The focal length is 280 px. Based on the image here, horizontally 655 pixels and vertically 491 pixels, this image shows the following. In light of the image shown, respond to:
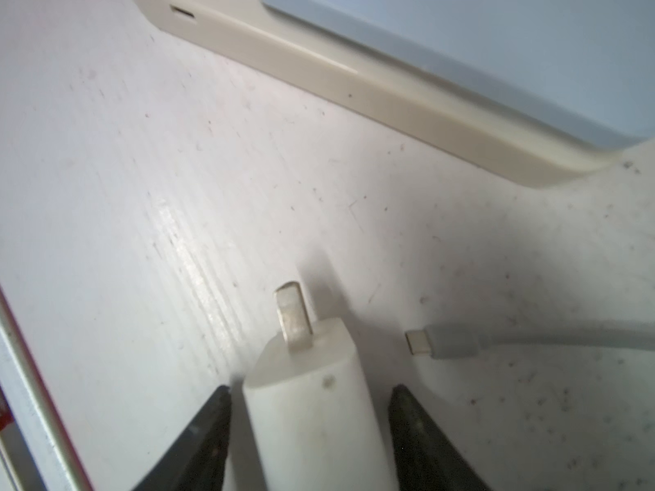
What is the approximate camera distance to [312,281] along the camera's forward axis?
3.94 inches

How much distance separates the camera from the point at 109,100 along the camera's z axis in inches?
3.88

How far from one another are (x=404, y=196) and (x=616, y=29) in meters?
0.067

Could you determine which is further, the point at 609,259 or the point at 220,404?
the point at 609,259

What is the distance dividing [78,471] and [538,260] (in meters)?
0.179

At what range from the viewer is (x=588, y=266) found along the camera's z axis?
0.107 metres

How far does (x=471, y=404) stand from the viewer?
102 mm

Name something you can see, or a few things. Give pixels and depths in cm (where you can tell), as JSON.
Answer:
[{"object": "white charger adapter", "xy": [314, 403]}, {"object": "grey USB-C plug", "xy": [442, 339], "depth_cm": 9.9}]

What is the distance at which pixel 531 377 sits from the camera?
104mm

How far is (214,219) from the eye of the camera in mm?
99

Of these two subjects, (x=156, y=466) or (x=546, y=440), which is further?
(x=546, y=440)

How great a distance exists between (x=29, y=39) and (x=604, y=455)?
0.256 m

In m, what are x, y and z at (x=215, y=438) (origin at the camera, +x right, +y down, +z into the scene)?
(-0.033, 0.053, 0.079)

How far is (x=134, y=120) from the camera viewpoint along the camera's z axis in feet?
0.323

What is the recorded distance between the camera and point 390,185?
0.104m

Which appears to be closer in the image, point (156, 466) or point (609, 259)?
point (156, 466)

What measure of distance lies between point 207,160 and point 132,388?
3.20 inches

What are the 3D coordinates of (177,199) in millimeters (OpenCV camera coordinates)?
(-56, -16, 98)
